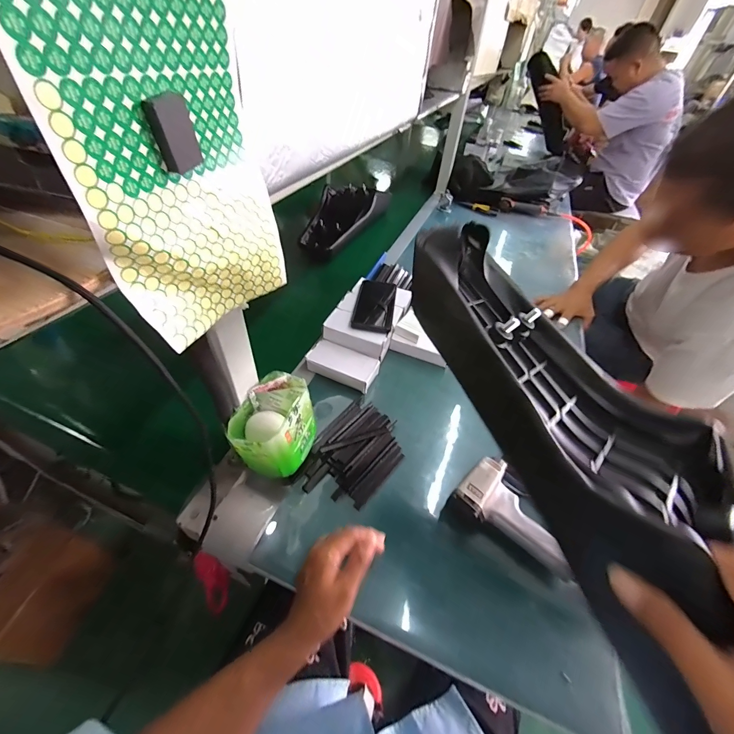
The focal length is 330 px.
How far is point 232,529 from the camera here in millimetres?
512

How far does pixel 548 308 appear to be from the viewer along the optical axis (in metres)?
0.823

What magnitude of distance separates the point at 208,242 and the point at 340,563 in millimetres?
335

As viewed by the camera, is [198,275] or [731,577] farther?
[198,275]

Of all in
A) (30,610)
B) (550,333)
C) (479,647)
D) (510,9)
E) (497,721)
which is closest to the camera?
(550,333)

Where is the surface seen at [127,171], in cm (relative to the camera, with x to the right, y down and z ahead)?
(-14.4, -11.8, 19.8)

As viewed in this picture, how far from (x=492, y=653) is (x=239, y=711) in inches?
11.23

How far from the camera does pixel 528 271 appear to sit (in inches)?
40.21

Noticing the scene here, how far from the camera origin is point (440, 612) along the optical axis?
17.62 inches

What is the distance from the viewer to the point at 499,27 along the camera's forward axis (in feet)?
5.107

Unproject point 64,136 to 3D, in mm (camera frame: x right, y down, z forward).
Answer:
(-152, -115, 166)

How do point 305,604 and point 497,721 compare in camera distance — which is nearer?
point 305,604

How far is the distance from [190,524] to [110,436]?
0.561 metres

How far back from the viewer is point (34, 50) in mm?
147

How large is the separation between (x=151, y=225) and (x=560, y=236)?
1.388 m

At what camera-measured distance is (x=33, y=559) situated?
75.5 centimetres

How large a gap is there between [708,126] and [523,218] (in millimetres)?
827

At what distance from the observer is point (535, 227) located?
1.258 metres

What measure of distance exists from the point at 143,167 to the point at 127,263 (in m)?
0.062

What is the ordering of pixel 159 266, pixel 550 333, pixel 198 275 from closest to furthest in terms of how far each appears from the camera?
pixel 159 266
pixel 198 275
pixel 550 333

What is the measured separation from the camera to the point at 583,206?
82.60 inches

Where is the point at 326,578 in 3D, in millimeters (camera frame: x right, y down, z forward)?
(-42, 215, 337)

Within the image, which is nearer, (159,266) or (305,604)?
(159,266)
